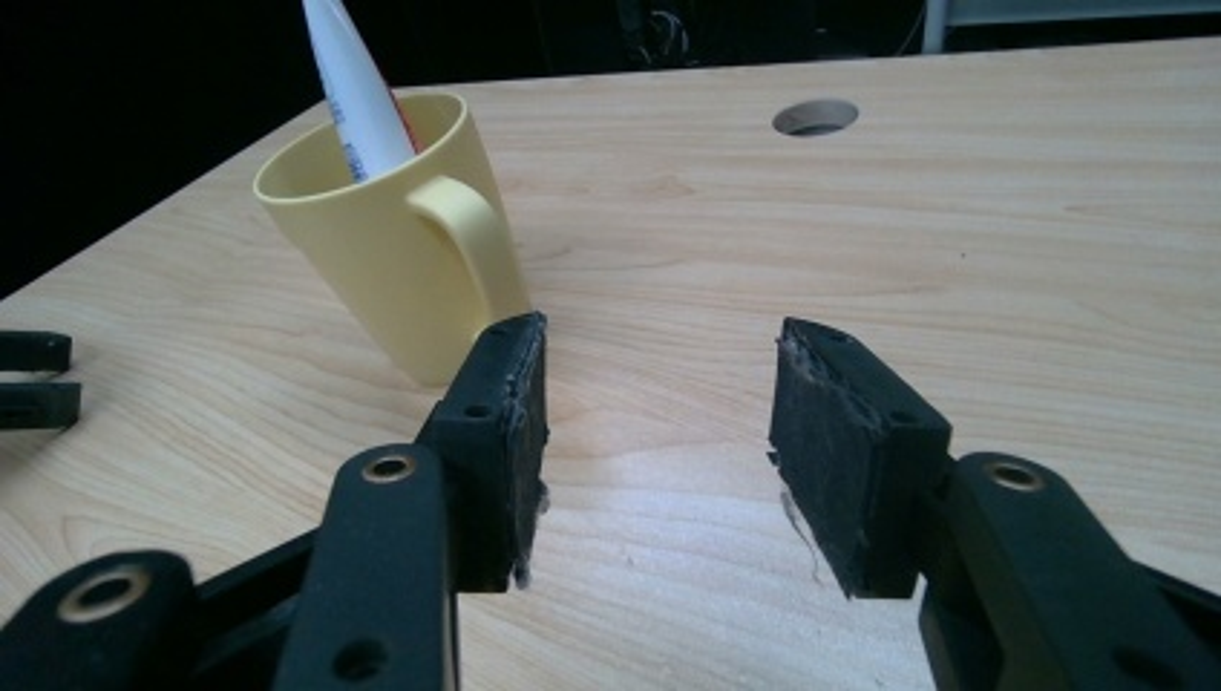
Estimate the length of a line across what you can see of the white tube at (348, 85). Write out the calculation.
Actual size ≈ 2.0 cm
Opposite edges: (325, 93), (377, 76)
Size in the image = √((377 - 325)² + (93 - 76)²) = 55 px
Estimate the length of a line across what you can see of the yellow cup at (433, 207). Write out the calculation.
Actual size ≈ 7.7 cm
Opposite edges: (336, 290), (487, 161)
Size in the image = √((487 - 336)² + (290 - 161)²) = 199 px
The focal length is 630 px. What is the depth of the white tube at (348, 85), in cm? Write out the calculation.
Distance from the camera = focal length · actual size / size in the image = 630 · 2.0 / 55 = 22.9 cm
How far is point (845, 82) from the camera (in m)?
0.41
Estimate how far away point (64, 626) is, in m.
0.05
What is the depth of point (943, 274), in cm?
25.4
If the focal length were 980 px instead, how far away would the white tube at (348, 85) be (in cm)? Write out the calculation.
Distance from the camera = focal length · actual size / size in the image = 980 · 2.0 / 55 = 35.6 cm
